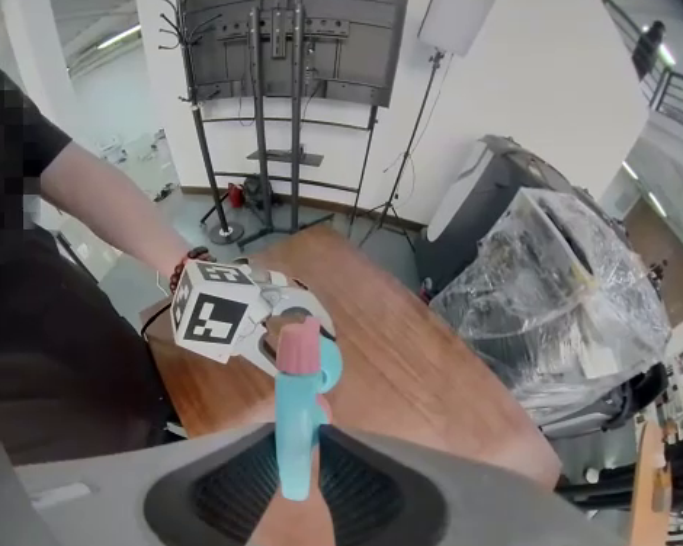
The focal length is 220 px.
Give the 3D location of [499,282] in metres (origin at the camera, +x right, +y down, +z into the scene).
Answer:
(0.459, 0.013, 0.596)

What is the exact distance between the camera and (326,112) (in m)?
1.21

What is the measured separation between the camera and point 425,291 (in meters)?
1.42

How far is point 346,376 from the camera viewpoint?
38.4cm

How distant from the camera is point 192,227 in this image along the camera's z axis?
1665mm

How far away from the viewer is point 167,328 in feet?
1.21

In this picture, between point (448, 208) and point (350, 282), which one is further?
point (448, 208)

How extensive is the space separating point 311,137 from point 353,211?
62.8 centimetres

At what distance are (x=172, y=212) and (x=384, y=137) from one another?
1965 mm

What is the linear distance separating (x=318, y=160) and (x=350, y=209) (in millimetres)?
592

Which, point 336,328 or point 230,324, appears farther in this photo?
point 336,328

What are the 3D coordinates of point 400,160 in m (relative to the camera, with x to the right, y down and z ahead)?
(0.389, -0.727, 1.398)

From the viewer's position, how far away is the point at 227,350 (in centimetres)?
19.1

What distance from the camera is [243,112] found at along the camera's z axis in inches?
47.82

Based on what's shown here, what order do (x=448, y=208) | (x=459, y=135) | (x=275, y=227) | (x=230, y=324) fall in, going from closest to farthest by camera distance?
(x=230, y=324)
(x=459, y=135)
(x=448, y=208)
(x=275, y=227)

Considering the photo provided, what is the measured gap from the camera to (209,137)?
1.36 metres

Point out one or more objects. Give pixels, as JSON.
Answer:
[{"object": "bottle", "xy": [297, 427]}]

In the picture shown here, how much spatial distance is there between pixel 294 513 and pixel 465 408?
1.250ft
